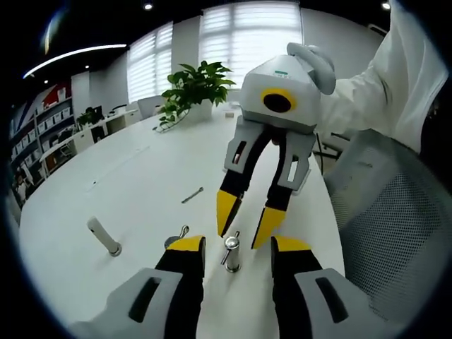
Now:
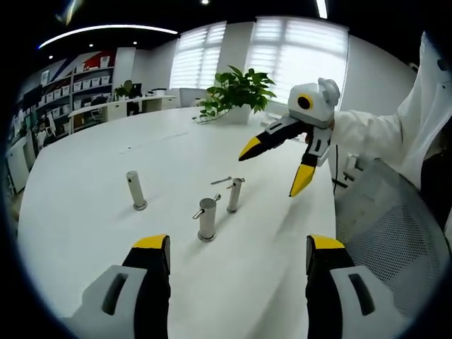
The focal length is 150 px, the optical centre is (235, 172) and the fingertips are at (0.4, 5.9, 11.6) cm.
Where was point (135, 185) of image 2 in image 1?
[100, 233]
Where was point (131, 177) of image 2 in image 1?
[93, 227]
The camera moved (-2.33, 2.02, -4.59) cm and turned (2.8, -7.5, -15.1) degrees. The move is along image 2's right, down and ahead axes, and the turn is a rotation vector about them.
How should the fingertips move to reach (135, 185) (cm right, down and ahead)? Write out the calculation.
In image 1: (100, 233)
Lens distortion: too large to triangulate
Depth by eye ≈ 19.0 cm
Right of the camera ≈ -15.2 cm
Down from the camera ≈ 2.0 cm
From the fingertips = (right, down, depth) − fingertips = (-15.2, 2.0, 19.0) − (0.4, 5.9, 11.6) = (-15.6, -3.9, 7.4) cm
Between the fingers? no
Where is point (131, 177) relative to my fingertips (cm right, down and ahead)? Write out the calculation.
In image 1: (93, 227)
Lens distortion: too large to triangulate
Depth by eye ≈ 18.1 cm
Right of the camera ≈ -15.1 cm
Down from the camera ≈ 0.8 cm
From the fingertips = (right, down, depth) − fingertips = (-15.1, 0.8, 18.1) − (0.4, 5.9, 11.6) = (-15.5, -5.1, 6.5) cm
Between the fingers? no
